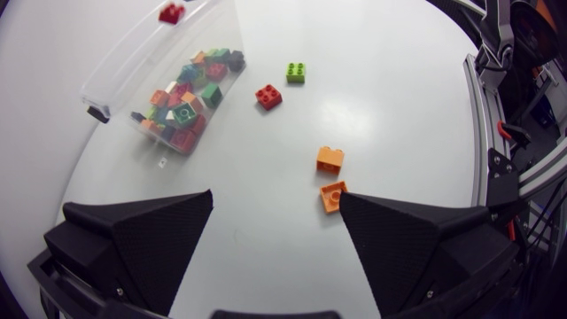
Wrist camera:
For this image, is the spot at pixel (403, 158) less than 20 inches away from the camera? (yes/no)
Yes
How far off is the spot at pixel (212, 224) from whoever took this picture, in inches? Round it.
10 inches
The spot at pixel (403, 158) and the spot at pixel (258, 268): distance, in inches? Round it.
10 inches
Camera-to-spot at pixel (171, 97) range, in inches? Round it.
9 inches
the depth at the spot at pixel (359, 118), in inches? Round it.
11 inches
